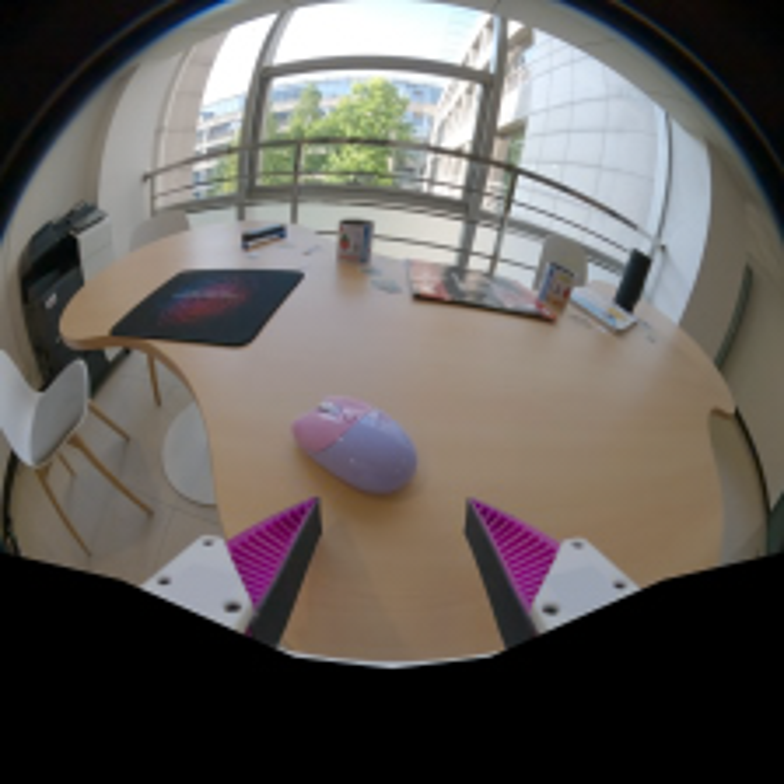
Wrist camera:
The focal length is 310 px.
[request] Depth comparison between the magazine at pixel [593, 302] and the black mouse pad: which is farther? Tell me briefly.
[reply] The magazine, it's more distant.
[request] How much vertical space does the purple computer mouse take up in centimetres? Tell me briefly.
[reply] It's 3.6 centimeters tall.
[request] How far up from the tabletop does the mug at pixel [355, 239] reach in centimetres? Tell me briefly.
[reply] It stands 8.3 centimeters high.
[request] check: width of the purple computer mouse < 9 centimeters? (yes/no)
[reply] yes
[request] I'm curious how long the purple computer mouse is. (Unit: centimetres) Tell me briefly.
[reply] Approximately 8.3 centimeters.
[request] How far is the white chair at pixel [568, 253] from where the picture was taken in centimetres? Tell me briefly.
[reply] Somewhere near 133.0 centimeters.
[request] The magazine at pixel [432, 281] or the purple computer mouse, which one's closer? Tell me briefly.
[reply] The purple computer mouse is closer to the camera.
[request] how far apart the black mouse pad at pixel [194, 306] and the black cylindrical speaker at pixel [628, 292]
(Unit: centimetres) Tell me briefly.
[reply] Just about 109.8 centimeters.
